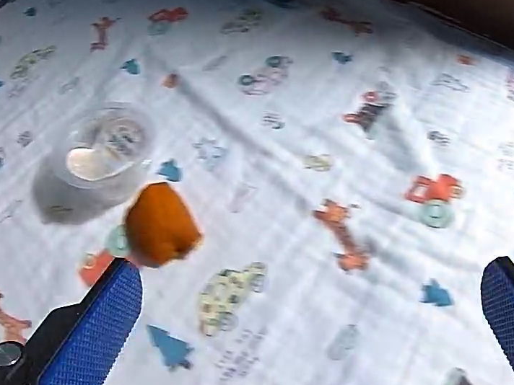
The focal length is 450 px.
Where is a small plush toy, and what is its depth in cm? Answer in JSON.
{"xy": [162, 233], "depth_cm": 23.3}
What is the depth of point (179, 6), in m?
0.405
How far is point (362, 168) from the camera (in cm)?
29.1
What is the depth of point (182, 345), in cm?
20.7
